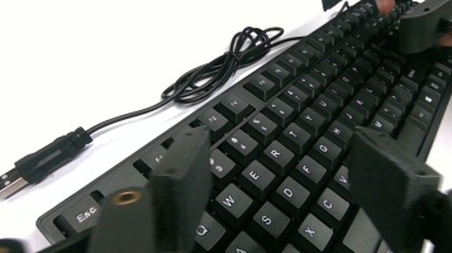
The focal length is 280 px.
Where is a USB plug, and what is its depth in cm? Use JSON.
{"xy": [39, 163], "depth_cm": 13.6}
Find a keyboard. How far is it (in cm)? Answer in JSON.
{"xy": [285, 229], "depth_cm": 12.7}
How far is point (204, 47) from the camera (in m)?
0.239
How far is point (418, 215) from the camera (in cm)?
6.9
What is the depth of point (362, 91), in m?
0.204
